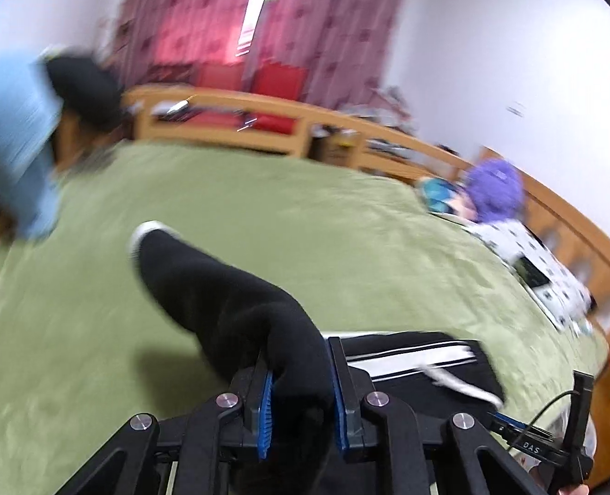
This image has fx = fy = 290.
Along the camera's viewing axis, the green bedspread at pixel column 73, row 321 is 318mm out.
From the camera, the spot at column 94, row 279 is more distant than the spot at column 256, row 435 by 337mm.
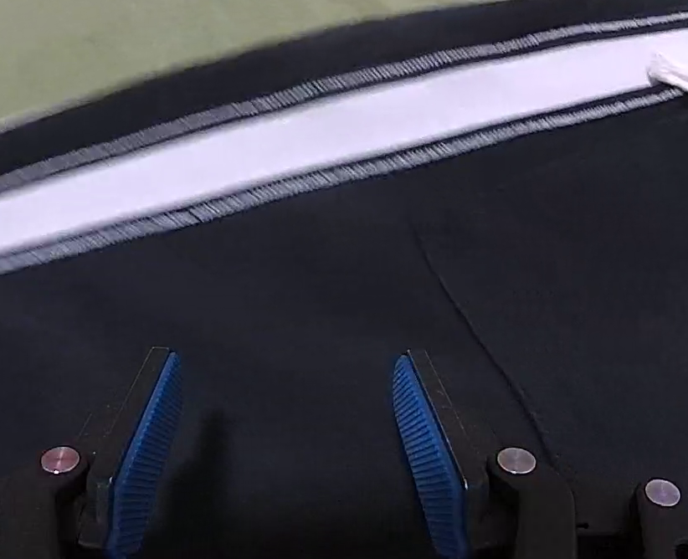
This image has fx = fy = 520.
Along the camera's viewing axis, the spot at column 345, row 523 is 148mm out.
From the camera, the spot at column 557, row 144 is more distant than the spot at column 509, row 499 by 124mm.
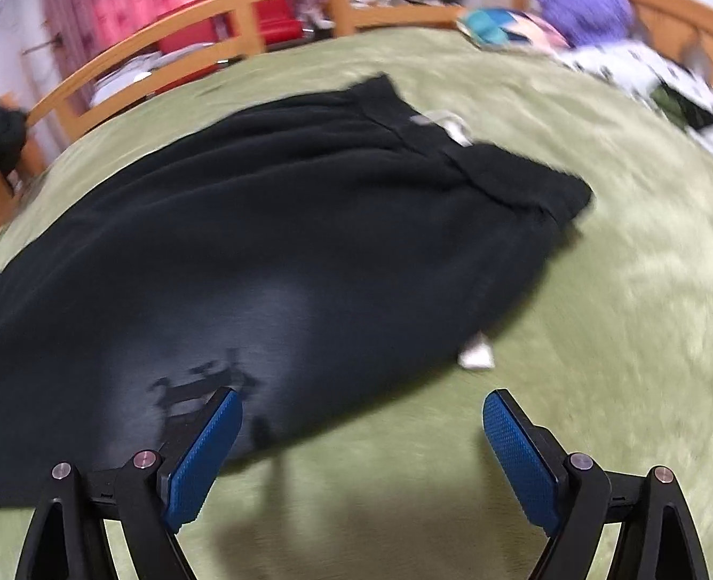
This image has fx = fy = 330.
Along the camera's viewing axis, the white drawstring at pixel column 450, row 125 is 265mm out.
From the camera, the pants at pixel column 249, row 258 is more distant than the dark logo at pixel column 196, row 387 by 45mm.
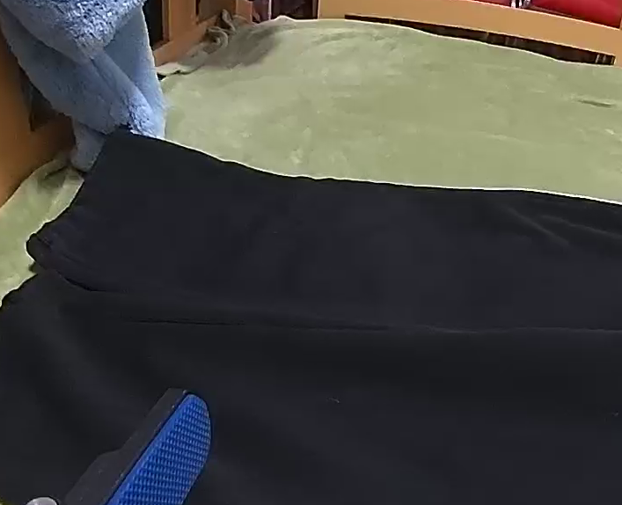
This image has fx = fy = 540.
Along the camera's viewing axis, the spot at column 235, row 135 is 721mm out.
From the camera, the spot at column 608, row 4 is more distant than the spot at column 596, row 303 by 1104mm.
